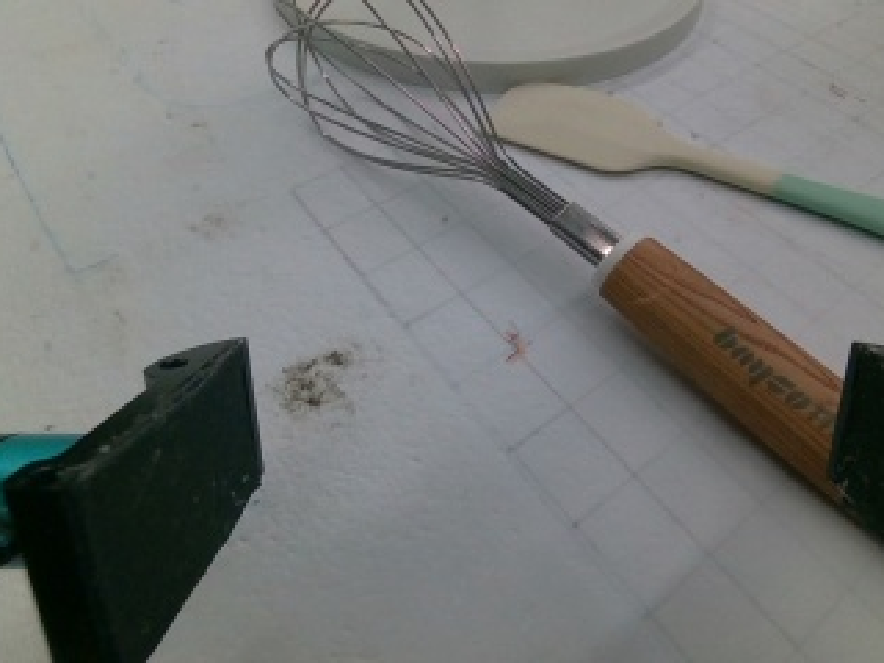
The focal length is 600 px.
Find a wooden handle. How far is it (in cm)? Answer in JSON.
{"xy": [774, 388], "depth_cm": 14.0}
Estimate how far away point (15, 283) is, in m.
0.176
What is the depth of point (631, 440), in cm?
15.1
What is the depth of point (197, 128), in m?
0.220
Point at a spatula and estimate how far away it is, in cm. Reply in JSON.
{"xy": [575, 122], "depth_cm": 22.4}
